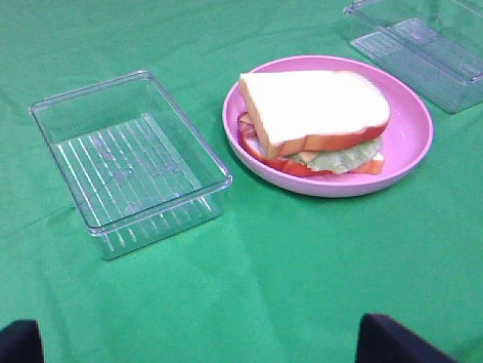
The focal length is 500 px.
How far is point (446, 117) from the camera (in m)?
0.564
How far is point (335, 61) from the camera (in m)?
0.582
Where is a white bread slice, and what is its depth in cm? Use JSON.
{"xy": [316, 109], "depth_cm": 48.5}
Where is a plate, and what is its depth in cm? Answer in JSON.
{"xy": [407, 136], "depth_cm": 52.6}
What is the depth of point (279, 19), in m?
0.706
